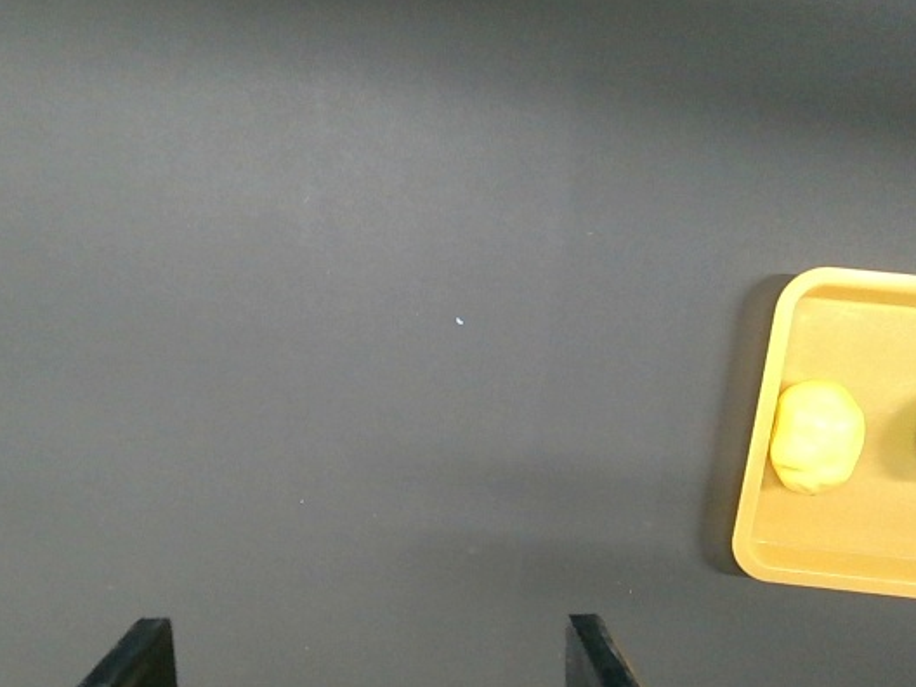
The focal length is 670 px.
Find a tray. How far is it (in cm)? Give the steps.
Position in the image: (882, 333)
Edge pixels: (846, 589), (878, 273)
Apparent size = √((878 - 846)² + (589 - 273)²) = 318 px
Actual size ≈ 26.0 cm
Depth = focal length × actual size / apparent size = 670 × 26.0 / 318 = 54.8 cm
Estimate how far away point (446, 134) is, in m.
0.548
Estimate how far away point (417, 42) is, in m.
0.537
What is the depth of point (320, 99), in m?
0.550
